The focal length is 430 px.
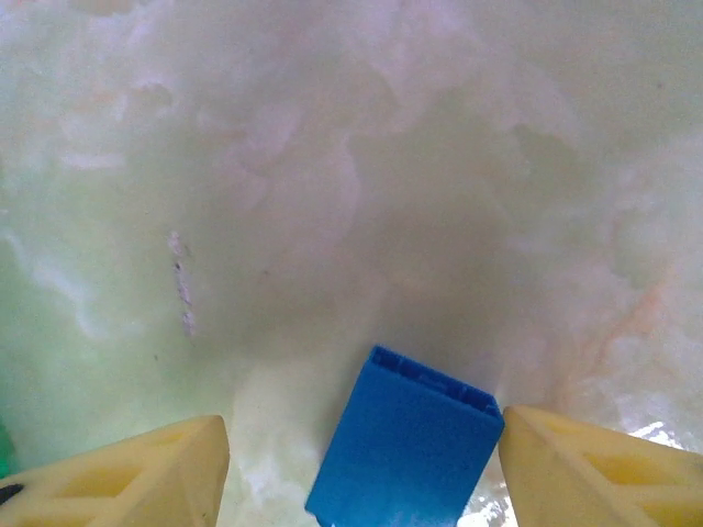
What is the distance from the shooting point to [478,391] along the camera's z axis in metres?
0.098

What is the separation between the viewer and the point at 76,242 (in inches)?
4.66

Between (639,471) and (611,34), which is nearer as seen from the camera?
(639,471)

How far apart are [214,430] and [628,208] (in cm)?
10.1

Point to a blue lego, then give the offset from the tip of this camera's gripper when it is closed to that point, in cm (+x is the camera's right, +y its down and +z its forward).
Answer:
(405,450), offset (0.9, 0.3, -0.2)

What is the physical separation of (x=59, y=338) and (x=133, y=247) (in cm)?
3.6

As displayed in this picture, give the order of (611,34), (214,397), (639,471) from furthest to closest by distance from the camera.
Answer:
(214,397), (611,34), (639,471)

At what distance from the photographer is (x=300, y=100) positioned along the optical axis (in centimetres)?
10.5

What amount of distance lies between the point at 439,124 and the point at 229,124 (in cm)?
5.3

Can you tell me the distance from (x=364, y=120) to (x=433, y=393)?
0.065 metres

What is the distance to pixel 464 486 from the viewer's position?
90 millimetres

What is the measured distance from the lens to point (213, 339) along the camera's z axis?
0.372ft

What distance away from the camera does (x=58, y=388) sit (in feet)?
0.403

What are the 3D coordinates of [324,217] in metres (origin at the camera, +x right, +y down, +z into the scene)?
(-0.007, -0.011, 0.106)

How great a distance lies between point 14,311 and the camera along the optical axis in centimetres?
12.3

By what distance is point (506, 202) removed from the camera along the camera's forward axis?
9.8 centimetres

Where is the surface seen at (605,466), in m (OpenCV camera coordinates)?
(0.042, 0.034, 0.070)

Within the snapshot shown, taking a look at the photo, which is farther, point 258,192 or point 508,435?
point 258,192
